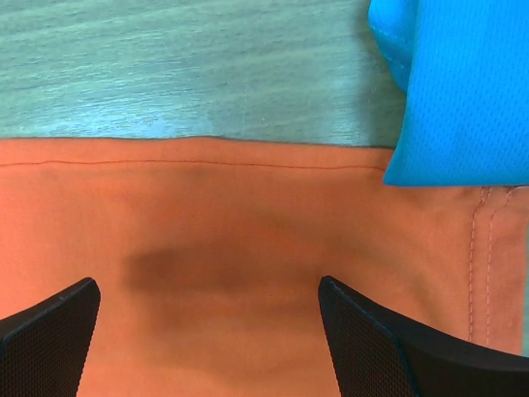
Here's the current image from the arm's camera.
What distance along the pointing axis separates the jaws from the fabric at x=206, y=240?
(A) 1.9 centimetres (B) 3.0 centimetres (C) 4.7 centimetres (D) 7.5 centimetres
A
